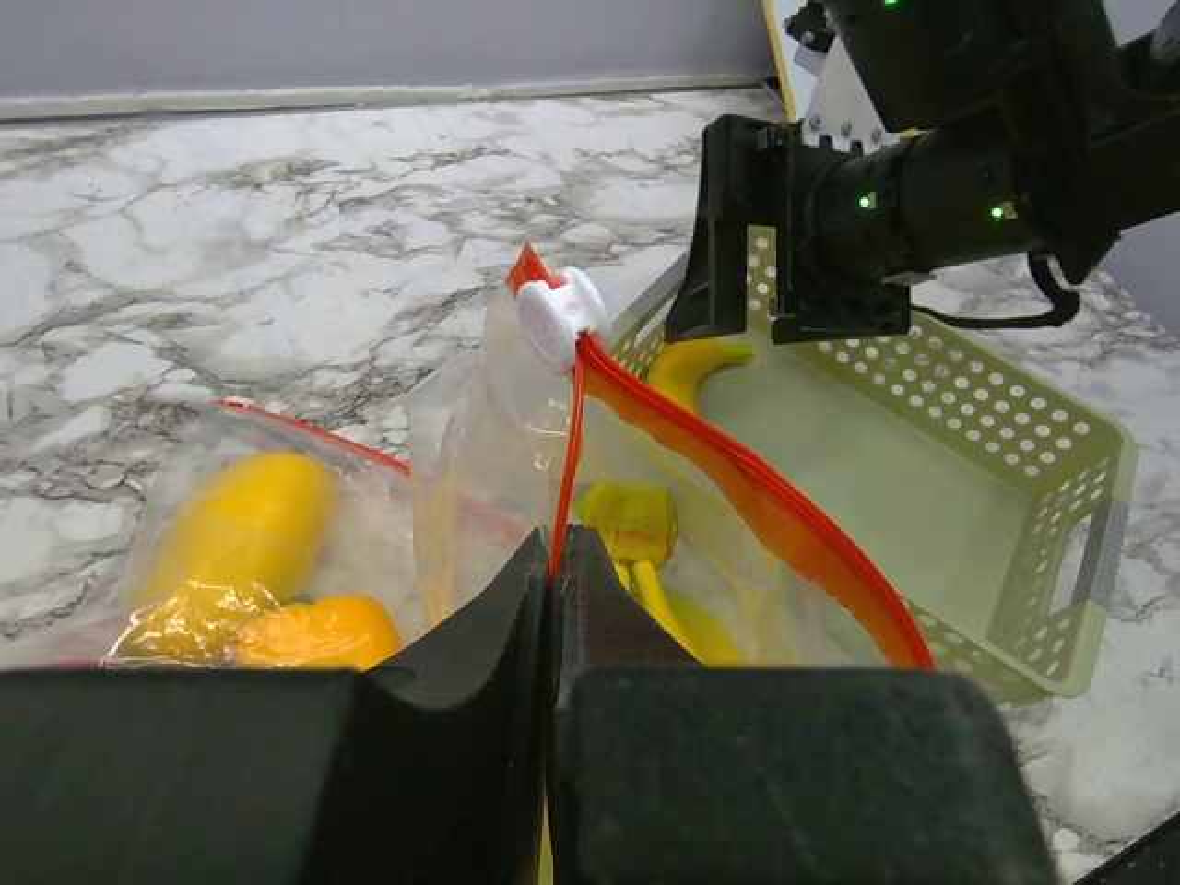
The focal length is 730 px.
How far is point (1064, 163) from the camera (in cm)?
23.9
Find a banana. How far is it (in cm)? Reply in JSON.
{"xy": [683, 364], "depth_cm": 47.2}
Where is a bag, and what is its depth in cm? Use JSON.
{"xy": [703, 563], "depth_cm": 42.4}
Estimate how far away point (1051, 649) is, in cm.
36.1
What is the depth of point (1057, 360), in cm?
60.3
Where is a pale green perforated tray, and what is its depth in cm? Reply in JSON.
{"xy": [955, 465], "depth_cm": 50.7}
